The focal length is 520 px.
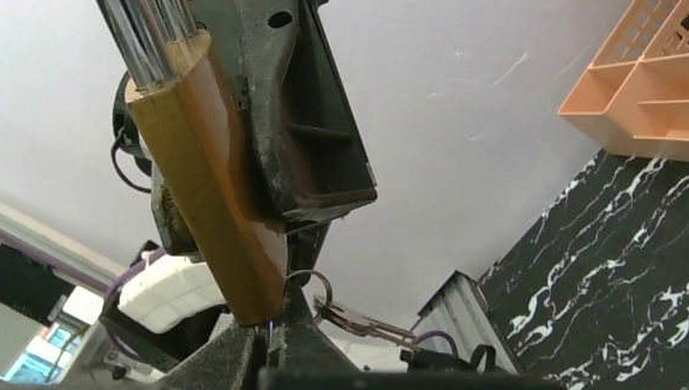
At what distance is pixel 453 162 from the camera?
2.430ft

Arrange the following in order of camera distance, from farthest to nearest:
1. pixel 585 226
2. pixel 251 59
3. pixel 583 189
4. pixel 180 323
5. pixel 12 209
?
pixel 12 209, pixel 583 189, pixel 585 226, pixel 180 323, pixel 251 59

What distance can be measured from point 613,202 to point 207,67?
61.1cm

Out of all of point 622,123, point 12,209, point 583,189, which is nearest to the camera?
point 622,123

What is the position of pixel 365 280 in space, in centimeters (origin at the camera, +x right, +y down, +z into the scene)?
(3.1, 13.2, 79.8)

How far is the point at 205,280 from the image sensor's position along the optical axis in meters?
0.388

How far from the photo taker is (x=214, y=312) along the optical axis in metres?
0.509

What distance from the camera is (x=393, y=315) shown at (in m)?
0.824

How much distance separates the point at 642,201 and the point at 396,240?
0.317 m

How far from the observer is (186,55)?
3.85 inches

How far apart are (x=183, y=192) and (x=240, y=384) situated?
0.037 meters

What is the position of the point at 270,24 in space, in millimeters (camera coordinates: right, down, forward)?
(-24, -54, 169)

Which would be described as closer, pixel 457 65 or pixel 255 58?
pixel 255 58

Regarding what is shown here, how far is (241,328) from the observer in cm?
10.3

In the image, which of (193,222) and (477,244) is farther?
(477,244)

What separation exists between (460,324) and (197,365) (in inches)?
27.09

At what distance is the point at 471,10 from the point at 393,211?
0.920ft

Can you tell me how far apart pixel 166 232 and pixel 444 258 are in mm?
715

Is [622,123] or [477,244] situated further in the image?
[477,244]

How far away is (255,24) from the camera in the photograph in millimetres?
167

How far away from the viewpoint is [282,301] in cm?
11.6

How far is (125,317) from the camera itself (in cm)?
45.3

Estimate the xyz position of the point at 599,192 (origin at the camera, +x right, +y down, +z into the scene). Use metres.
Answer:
(0.303, -0.001, 0.647)
